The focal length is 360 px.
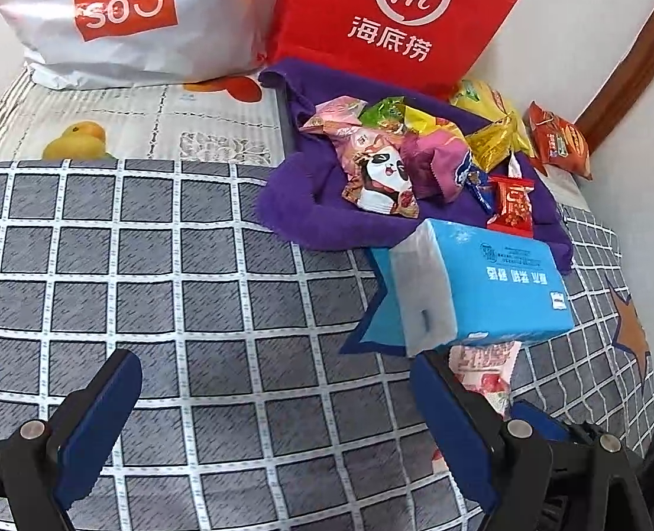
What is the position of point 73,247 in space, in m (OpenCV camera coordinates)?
(-0.162, -0.011, 0.192)

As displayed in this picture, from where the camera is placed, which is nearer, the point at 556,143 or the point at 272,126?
the point at 272,126

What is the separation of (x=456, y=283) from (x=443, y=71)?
0.937ft

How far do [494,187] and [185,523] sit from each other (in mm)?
405

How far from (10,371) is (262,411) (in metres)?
0.153

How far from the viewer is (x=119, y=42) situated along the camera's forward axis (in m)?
0.233

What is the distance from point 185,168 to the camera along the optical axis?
24.5 centimetres

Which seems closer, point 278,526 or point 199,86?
point 278,526

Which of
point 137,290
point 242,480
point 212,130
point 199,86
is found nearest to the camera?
point 242,480

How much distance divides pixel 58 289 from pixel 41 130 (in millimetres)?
160

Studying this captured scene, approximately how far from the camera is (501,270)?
24.5 cm

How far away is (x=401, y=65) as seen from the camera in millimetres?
363

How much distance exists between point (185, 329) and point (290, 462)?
0.327 feet

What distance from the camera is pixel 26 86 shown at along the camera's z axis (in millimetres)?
239

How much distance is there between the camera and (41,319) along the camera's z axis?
166 mm

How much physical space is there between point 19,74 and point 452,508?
55.8 cm

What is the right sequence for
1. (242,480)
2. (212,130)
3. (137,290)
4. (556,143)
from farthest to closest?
1. (556,143)
2. (212,130)
3. (137,290)
4. (242,480)

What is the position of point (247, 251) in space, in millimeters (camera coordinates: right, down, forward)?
(-53, -10, 241)

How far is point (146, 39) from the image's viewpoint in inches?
9.45

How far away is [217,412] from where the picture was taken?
185 mm

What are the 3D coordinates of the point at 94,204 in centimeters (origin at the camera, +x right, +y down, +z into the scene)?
(-15.6, -4.1, 20.7)

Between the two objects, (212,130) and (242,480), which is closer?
(242,480)

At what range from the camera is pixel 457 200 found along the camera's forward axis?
1.183 ft
